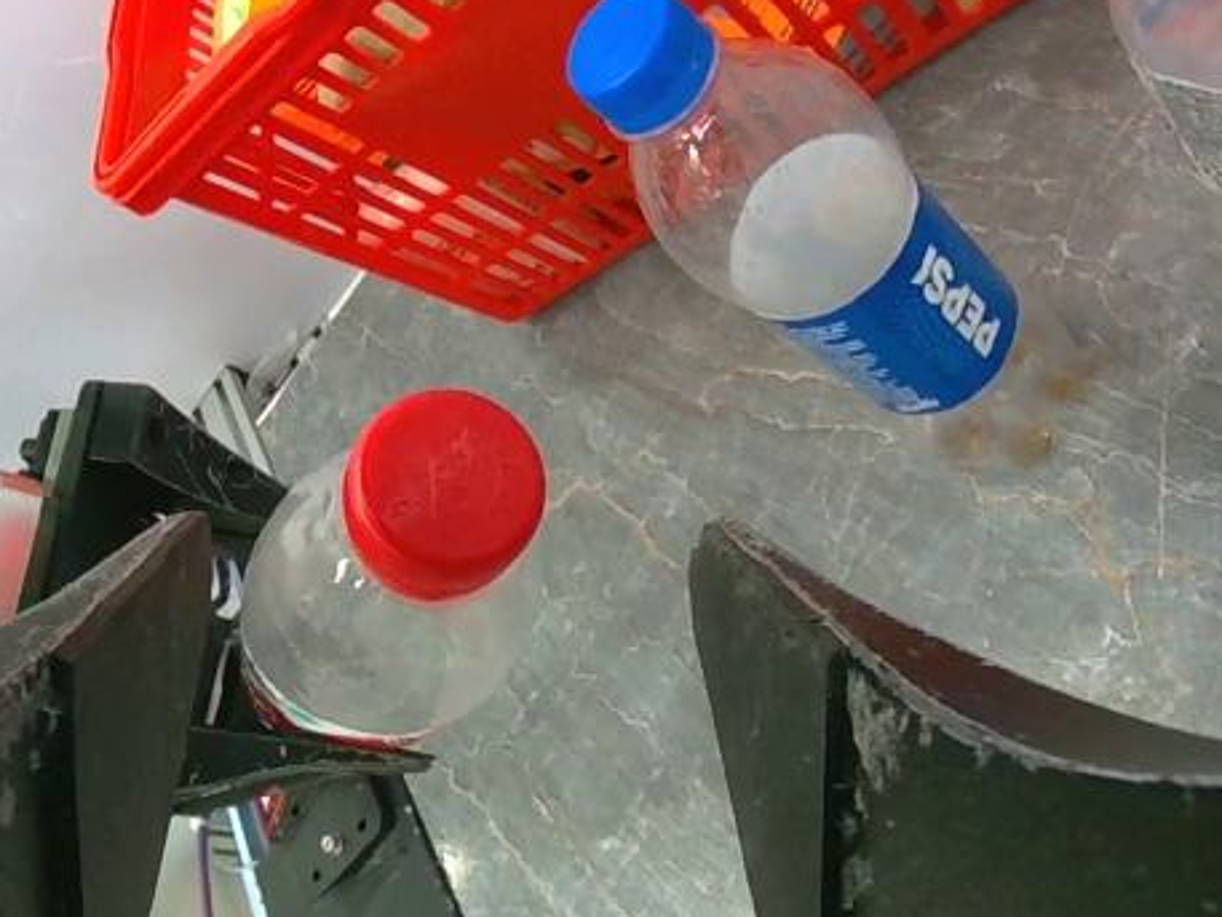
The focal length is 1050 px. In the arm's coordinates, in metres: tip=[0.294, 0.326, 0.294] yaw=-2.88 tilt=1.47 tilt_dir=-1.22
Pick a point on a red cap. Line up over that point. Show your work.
Red cap: pixel (447, 471)
Where the gripper would land: (1068, 807)
Offset right in the image ≈ -0.005 m
Offset up in the image ≈ 0.015 m
Image right, in the arm's axes = (cos(yaw), sin(yaw)) = (cos(-2.88), sin(-2.88)) = (-0.966, -0.259)
Image up, in the arm's axes = (-sin(yaw), cos(yaw)) = (0.259, -0.966)
Move = offset right · image right + offset up · image up = -0.005 · (-0.966, -0.259) + 0.015 · (0.259, -0.966) = (0.009, -0.013) m
New position = tip + move = (0.294, 0.326) + (0.009, -0.013) = (0.303, 0.313) m
Length of the move = √(0.009² + (-0.013)²) = 0.016 m
Already lined up (within 0.02 m)? 0.016 < 0.02, so yes
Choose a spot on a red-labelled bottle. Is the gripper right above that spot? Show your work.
Red-labelled bottle: pixel (394, 586)
Where the gripper would land: (1068, 807)
Offset right in the image ≈ -0.024 m
Offset up in the image ≈ 0.003 m
Image right, in the arm's axes = (cos(yaw), sin(yaw)) = (cos(-2.88), sin(-2.88)) = (-0.966, -0.259)
Image up, in the arm's axes = (-sin(yaw), cos(yaw)) = (0.259, -0.966)
Move = offset right · image right + offset up · image up = -0.024 · (-0.966, -0.259) + 0.003 · (0.259, -0.966) = (0.024, 0.003) m
New position = tip + move = (0.294, 0.326) + (0.024, 0.003) = (0.318, 0.329) m
Length of the move = √(0.024² + 0.003²) = 0.024 m
Lined up (within 0.02 m)? 0.024 ≥ 0.02, so no
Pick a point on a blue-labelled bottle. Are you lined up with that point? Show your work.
Blue-labelled bottle: pixel (779, 191)
Where the gripper would land: (1068, 807)
Offset right in the image ≈ 0.025 m (measured in the arm's xy plane; from this camera angle, the point appears left of the landing spot)
Offset up in the image ≈ 0.112 m
Image right, in the arm's axes = (cos(yaw), sin(yaw)) = (cos(-2.88), sin(-2.88)) = (-0.966, -0.259)
Image up, in the arm's axes = (-sin(yaw), cos(yaw)) = (0.259, -0.966)
Move = offset right · image right + offset up · image up = 0.025 · (-0.966, -0.259) + 0.112 · (0.259, -0.966) = (0.005, -0.115) m
New position = tip + move = (0.294, 0.326) + (0.005, -0.115) = (0.299, 0.211) m
Length of the move = √(0.005² + (-0.115)²) = 0.115 m
Lined up (within 0.02 m)? 0.115 ≥ 0.02, so no
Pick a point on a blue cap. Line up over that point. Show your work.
Blue cap: pixel (643, 52)
Where the gripper would land: (1068, 807)
Offset right in the image ≈ 0.021 m (measured in the arm's xy plane; from this camera angle, the point appears left of the landing spot)
Offset up in the image ≈ 0.121 m
Image right, in the arm's axes = (cos(yaw), sin(yaw)) = (cos(-2.88), sin(-2.88)) = (-0.966, -0.259)
Image up, in the arm's axes = (-sin(yaw), cos(yaw)) = (0.259, -0.966)
Move = offset right · image right + offset up · image up = 0.021 · (-0.966, -0.259) + 0.121 · (0.259, -0.966) = (0.011, -0.122) m
New position = tip + move = (0.294, 0.326) + (0.011, -0.122) = (0.305, 0.204) m
Length of the move = √(0.011² + (-0.122)²) = 0.122 m
Already lined up (within 0.02 m)? 0.122 ≥ 0.02, so no
